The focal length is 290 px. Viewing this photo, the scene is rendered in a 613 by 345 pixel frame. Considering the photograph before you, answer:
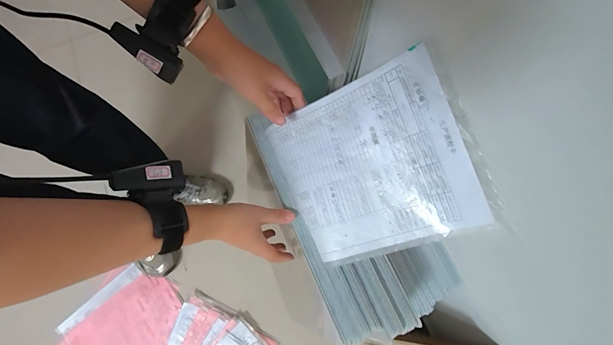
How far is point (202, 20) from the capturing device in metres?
0.313

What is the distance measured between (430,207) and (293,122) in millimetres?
213

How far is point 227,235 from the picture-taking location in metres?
0.354

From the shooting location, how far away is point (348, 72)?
19.82 inches

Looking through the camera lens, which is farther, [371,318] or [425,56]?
[371,318]

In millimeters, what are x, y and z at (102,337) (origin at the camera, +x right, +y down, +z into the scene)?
(-571, 460, 815)

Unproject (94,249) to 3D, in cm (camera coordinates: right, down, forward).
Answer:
(-18.3, 6.6, 25.2)

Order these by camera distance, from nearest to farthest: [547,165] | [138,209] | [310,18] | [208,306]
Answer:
[138,209] → [547,165] → [310,18] → [208,306]

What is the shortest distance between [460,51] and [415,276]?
33.9 centimetres

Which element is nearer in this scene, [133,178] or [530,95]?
[133,178]

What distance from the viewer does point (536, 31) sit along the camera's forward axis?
0.295 m

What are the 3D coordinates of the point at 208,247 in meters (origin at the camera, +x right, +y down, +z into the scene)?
(-0.297, 0.228, 0.885)

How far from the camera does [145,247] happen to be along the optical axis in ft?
0.933

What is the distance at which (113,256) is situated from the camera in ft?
0.865

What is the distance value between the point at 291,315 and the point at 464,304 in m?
0.465

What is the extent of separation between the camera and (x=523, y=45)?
12.65 inches

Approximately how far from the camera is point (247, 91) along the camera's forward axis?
13.48 inches

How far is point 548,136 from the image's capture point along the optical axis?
0.382 m

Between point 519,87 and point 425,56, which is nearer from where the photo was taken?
point 425,56

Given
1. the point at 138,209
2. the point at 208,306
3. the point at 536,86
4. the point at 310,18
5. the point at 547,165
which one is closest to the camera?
the point at 138,209

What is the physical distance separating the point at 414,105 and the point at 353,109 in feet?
0.252

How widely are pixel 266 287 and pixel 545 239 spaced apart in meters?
0.668

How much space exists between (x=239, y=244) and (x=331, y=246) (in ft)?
0.399
